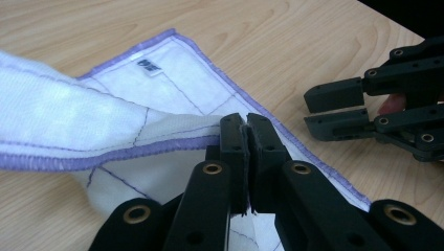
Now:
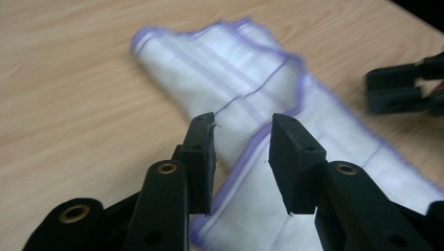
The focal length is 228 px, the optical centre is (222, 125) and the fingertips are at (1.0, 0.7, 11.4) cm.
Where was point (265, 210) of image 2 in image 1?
out of view
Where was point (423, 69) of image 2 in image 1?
[367, 84]
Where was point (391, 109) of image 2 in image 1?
[335, 137]
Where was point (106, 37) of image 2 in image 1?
out of view
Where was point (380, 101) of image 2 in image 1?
[322, 129]
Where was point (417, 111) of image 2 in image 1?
[363, 136]
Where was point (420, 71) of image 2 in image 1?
[363, 87]
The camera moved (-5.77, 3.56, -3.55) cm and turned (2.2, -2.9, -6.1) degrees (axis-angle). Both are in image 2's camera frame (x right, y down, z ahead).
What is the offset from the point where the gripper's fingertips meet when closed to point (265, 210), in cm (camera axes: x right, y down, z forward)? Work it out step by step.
In image 1: out of view, so can't triangulate
Estimated depth ≈ 15.3 cm
Right of the camera = (x - centre x) * depth / focal length = (265 - 222) * 15.3 / 228 = 2.9 cm
Down from the camera = (y - centre y) * depth / focal length = (210 - 125) * 15.3 / 228 = 5.7 cm
Offset = (right, down, depth) - fingertips = (2.9, 5.7, 15.3) - (1.0, 0.7, 11.4) = (1.9, 5.0, 3.9) cm
Would the fingertips close on that exact spot? no
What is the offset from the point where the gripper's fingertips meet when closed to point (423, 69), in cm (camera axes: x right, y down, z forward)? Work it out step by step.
In image 1: (367, 84)
Lens distortion: small
With the camera's turn undone = (367, 84) rotated by (-2.2, 2.9, 6.1) degrees = (386, 108)
Shift in y = 108 - 69 = 39 px
Pixels from centre = 108 - 125 = -17 px
Depth = (focal length * move down - pixels from centre * move ahead) / shift = (228 * 3.56 - (-17) * (-3.55)) / 39 = (811.68 - 60.35) / 39 = 751.33 / 39 = 19.3 cm
Right of the camera ≈ 17.2 cm
Down from the camera ≈ -4.8 cm
Offset = (right, down, depth) - fingertips = (17.2, -4.8, 19.3) - (1.0, 0.7, 11.4) = (16.2, -5.5, 7.9) cm
Would the fingertips close on that exact spot? no
